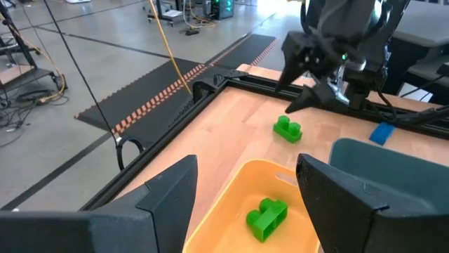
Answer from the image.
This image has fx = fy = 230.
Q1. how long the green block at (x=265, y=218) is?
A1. 68 mm

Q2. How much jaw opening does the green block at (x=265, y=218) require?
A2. 39 mm

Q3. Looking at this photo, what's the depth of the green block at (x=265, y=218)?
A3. 346 mm

